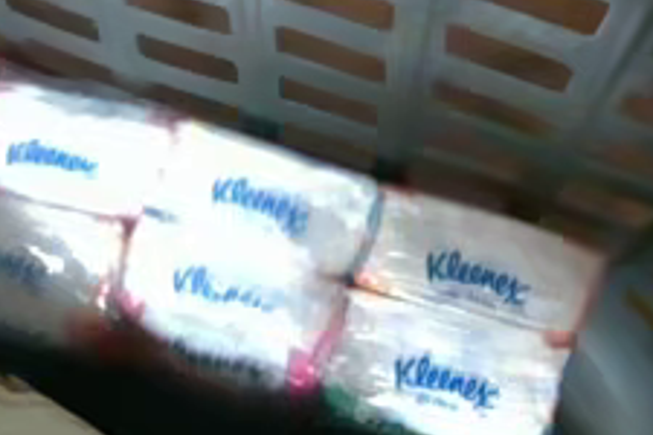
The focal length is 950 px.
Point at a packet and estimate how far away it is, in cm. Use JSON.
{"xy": [445, 375], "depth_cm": 21.3}
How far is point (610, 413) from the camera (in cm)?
26.2
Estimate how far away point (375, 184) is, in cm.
22.3
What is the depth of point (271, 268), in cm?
21.8
